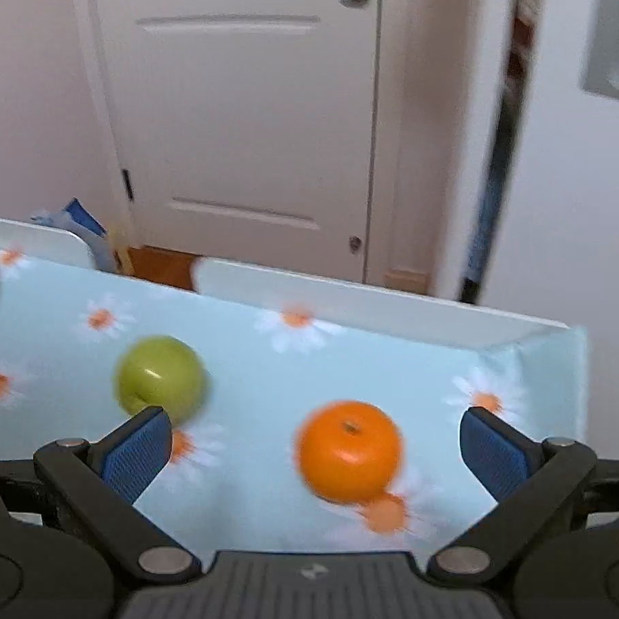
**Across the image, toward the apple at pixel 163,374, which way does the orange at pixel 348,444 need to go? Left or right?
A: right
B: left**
B: left

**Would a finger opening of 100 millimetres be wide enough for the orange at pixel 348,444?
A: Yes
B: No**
A: Yes

